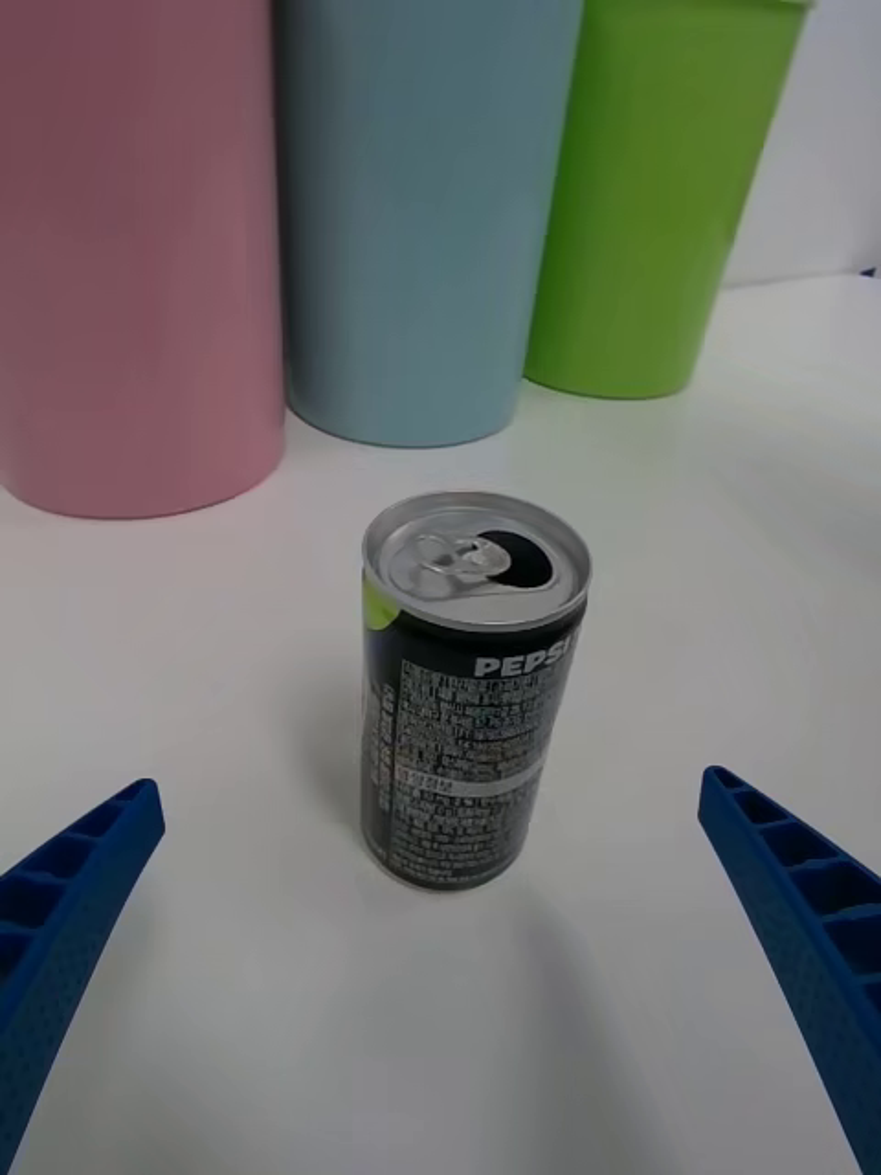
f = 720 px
Tell me how long the can at x=468, y=634 is, end to end.
Answer: 11 centimeters.
In this image, is the can at x=468, y=634 narrower than 7 centimeters? Answer yes or no.
Answer: Yes.
Is the light blue bin at x=417, y=180 nearer the camera than the pink bin at x=138, y=270, or is it the reverse?
Answer: The pink bin.
